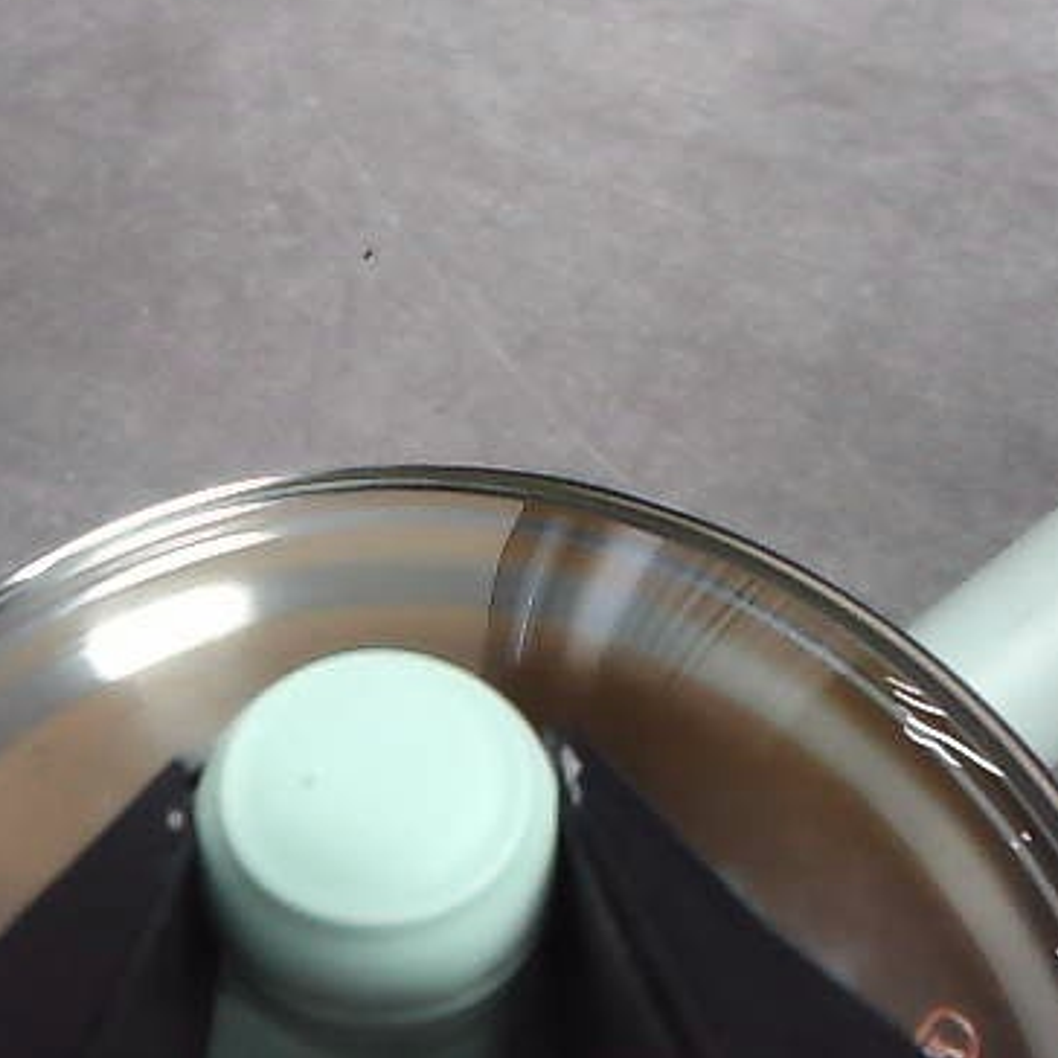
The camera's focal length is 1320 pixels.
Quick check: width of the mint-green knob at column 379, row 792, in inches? I'd put it at 1.1 inches.
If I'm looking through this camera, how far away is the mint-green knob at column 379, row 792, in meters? 0.100 meters or so.
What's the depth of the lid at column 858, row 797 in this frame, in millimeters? The camera is 156 millimeters from the lid at column 858, row 797.
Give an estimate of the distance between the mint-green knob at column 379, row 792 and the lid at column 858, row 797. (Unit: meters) approx 0.081 meters
